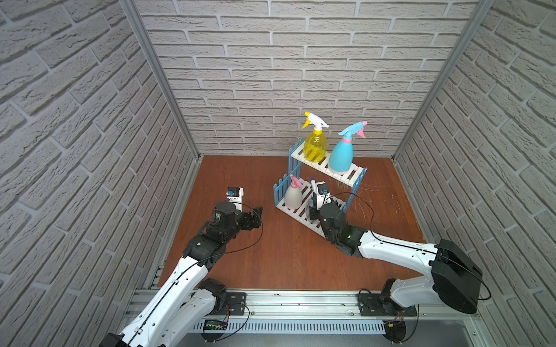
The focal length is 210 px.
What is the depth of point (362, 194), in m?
1.069
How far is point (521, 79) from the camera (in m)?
0.598
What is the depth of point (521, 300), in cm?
60.3
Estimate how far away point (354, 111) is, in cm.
104.6
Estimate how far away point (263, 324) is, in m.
0.719
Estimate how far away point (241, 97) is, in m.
0.986
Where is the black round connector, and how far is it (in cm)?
(395, 330), 71.1 cm
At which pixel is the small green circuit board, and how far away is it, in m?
(208, 324), 0.735 m
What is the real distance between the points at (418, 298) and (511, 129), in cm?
56.4
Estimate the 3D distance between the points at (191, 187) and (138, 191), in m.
0.332
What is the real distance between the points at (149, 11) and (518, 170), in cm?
128.5
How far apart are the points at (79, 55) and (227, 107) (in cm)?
54.4
